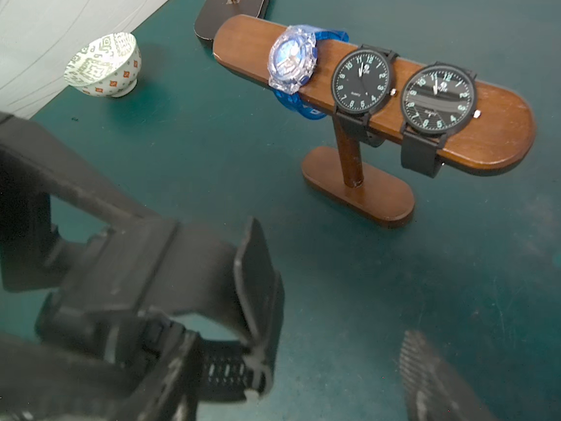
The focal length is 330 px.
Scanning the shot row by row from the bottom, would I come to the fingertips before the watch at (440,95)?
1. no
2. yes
2.

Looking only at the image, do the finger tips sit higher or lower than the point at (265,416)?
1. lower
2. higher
2.

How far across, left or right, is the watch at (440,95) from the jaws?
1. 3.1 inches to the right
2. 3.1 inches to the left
1.

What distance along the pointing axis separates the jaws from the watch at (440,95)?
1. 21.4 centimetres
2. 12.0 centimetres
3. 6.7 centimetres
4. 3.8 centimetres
2.

